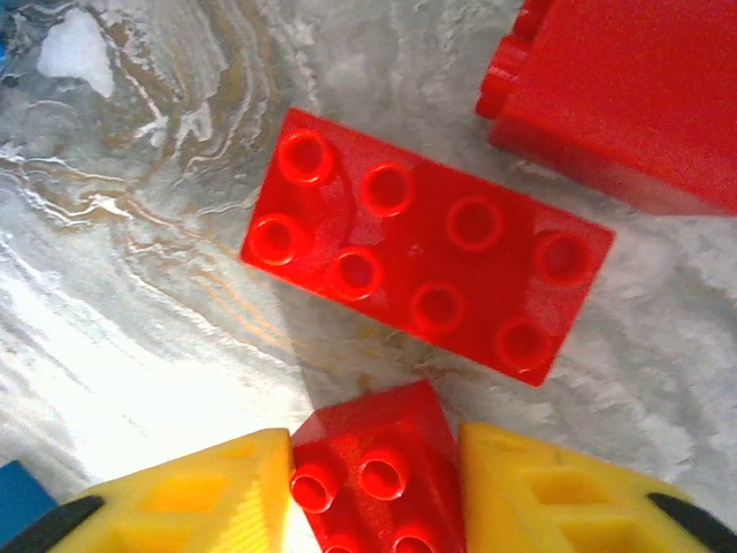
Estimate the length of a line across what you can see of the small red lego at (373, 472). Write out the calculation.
True span ≈ 3.2 cm
Endpoints: (291, 480), (457, 465)
Span in the image = √((457 − 291)² + (480 − 465)²) = 167 px
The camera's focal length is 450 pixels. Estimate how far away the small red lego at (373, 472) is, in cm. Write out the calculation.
Distance = focal length × true span / span in the image = 450 × 3.2 / 167 = 8.6 cm
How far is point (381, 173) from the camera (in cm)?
7.9
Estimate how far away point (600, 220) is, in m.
0.095
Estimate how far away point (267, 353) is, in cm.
11.2
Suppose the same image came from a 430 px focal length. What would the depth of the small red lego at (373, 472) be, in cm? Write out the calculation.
Distance = focal length × true span / span in the image = 430 × 3.2 / 167 = 8.2 cm
